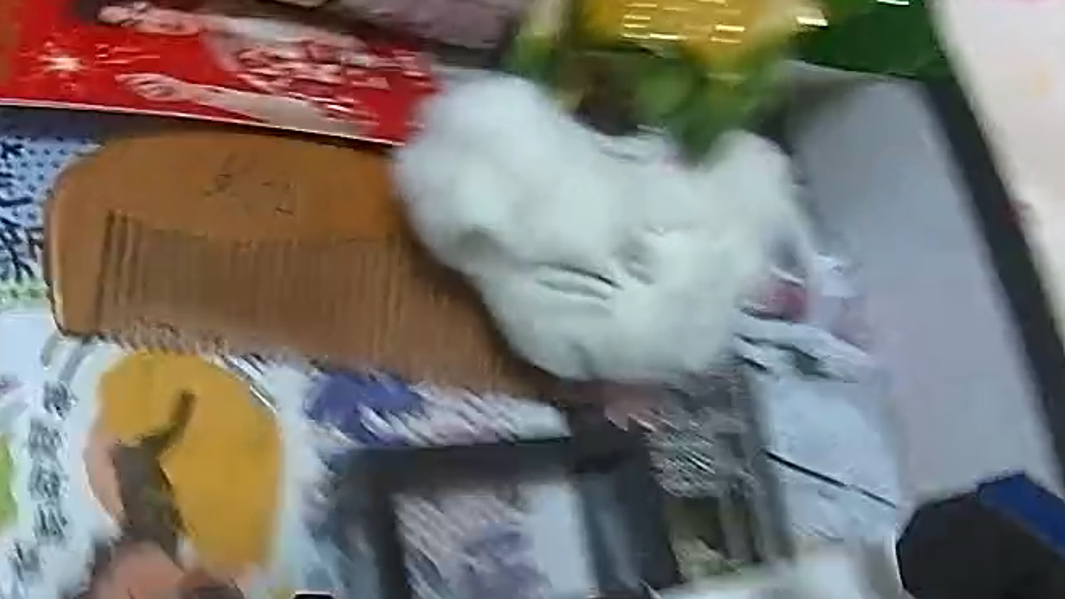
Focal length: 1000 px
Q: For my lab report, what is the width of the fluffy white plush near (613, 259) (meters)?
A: 0.049 m.
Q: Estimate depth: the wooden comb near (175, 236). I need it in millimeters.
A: 190 mm.
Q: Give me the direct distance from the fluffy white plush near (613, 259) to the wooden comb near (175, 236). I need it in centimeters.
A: 8.6 cm.
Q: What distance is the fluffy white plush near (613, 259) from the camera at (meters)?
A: 0.191 m.
